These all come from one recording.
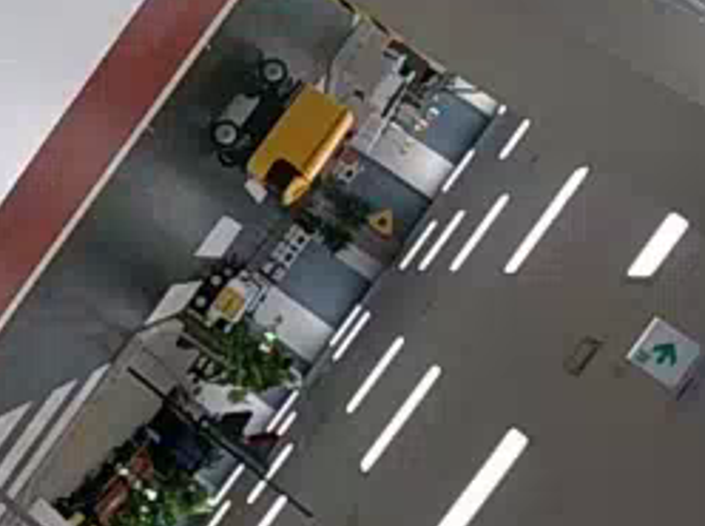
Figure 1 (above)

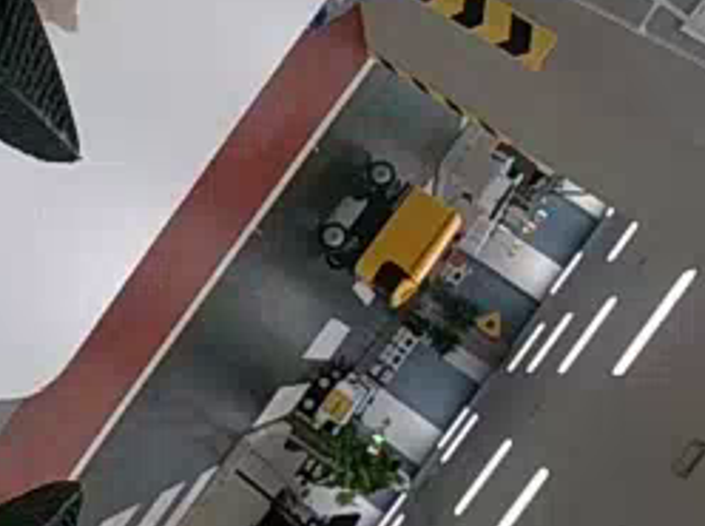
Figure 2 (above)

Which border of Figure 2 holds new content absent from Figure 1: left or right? Left.
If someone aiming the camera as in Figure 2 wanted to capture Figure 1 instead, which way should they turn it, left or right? Right.
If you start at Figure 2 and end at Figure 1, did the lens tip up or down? Down.
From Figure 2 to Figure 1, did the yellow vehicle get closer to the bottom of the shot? No.
